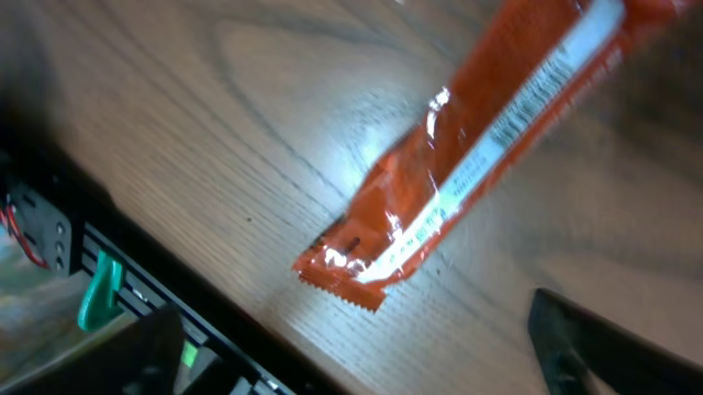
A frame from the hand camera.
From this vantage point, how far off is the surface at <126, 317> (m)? 0.288 m
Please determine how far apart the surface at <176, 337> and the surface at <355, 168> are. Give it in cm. 11.2 cm
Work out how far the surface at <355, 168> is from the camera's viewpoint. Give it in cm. 18.0 cm
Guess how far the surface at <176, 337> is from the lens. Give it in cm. 9.3 cm
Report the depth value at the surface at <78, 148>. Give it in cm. 27.2 cm
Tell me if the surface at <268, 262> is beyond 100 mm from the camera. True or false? true
